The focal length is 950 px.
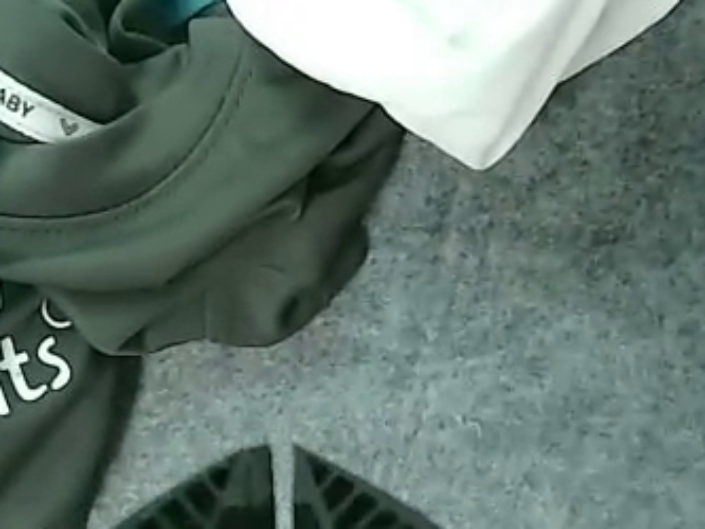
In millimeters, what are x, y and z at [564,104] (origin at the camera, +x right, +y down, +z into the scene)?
(55, -42, 255)

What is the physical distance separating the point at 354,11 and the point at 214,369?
11.1cm

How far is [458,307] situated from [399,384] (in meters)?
0.027

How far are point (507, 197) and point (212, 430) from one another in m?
0.105

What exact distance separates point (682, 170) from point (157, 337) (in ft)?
0.472

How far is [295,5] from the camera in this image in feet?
0.695

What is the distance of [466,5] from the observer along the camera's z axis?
0.199 meters

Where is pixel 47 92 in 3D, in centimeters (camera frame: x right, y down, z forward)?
(-7.0, -3.9, 21.9)

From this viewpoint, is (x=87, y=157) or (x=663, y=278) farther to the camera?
(x=663, y=278)

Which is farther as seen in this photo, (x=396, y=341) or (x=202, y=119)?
(x=396, y=341)

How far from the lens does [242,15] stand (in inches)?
8.73

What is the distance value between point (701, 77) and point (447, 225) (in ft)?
0.243

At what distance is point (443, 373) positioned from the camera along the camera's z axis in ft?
0.855

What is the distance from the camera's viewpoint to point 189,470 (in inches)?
10.63

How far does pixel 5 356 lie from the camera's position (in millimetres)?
241

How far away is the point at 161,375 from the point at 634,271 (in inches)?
5.24

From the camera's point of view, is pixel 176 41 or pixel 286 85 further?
pixel 176 41

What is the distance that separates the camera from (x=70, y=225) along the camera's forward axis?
0.742 ft

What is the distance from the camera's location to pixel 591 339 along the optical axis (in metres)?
0.256

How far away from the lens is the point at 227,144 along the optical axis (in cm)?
23.4

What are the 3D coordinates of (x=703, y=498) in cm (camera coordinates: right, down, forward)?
(9.3, 6.2, 25.3)
